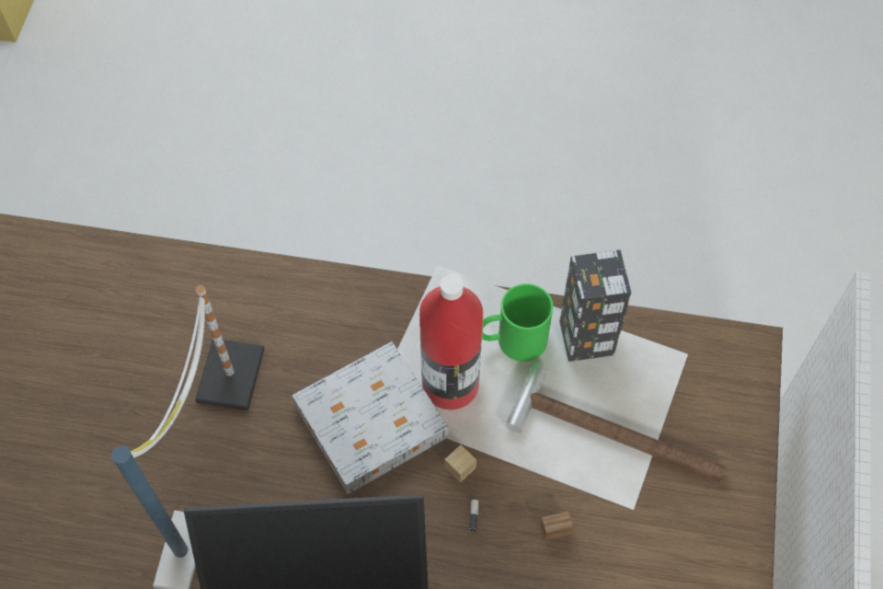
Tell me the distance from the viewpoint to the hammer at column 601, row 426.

about 1.82 meters

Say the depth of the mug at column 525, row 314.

about 1.92 meters

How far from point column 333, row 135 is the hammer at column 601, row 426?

about 1.28 meters

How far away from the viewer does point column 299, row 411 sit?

about 1.85 meters

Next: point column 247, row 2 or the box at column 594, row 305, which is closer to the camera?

the box at column 594, row 305

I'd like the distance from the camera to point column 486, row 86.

about 2.93 meters

